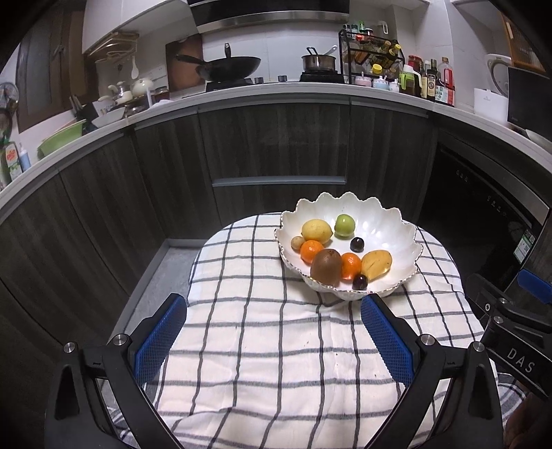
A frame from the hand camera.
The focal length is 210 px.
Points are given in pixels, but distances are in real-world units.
The distance of the point at x=295, y=120 from the point at x=265, y=162 is about 9in.
When the point at x=288, y=173 and the point at x=267, y=323 are compared by camera distance, the farther is the point at x=288, y=173.
As the crow flies, the point at x=399, y=110 to the point at x=248, y=358 is 36in.
Relative to the camera, the point at x=262, y=204 sits at a depth of 38in.
In the real scene, the point at x=262, y=204 and the point at x=288, y=173 are separated by 7in, point to point.
